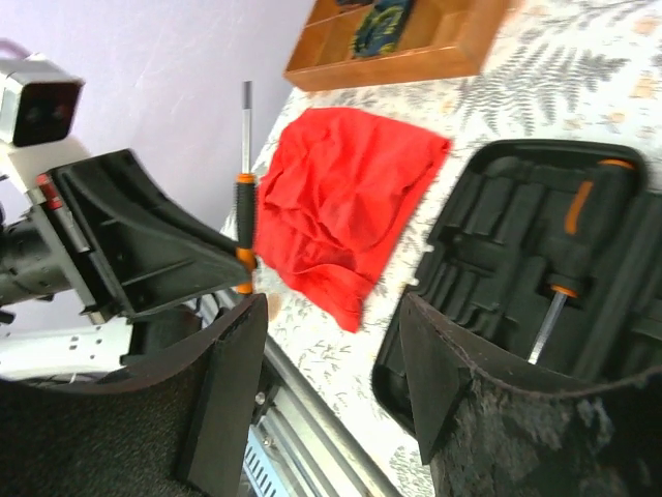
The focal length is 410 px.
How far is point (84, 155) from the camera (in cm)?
26.2
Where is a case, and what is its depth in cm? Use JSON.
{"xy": [486, 273], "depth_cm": 32.7}
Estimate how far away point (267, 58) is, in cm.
71.7
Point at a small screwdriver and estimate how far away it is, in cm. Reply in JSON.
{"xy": [603, 196], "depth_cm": 26.9}
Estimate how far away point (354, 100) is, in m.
0.572
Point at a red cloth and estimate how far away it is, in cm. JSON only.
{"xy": [345, 181], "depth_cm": 48.4}
